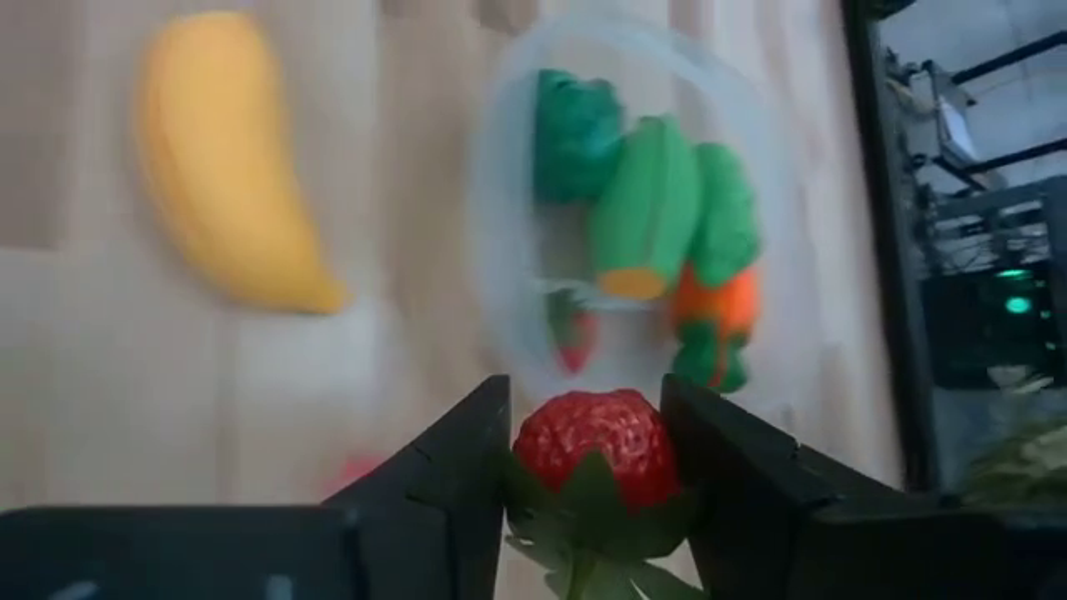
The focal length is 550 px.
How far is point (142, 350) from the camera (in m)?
0.154
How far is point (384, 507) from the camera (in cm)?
5.8
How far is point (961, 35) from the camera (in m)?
2.904
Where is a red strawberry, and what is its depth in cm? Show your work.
Position in the image: (594, 442)
Edges: (519, 457), (672, 446)
Size in the image = √((672 - 519)² + (457 - 446)²) = 153 px
Physical size ≈ 2.6 cm
Distance = focal length · physical size / size in the image = 550 · 2.6 / 153 = 9.3 cm
